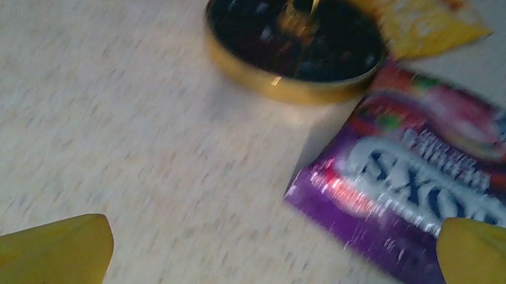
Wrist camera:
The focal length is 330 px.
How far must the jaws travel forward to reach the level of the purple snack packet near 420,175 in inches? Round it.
3
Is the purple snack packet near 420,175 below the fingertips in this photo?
no
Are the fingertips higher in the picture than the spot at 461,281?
yes
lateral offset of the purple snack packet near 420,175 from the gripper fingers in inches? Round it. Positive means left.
-3
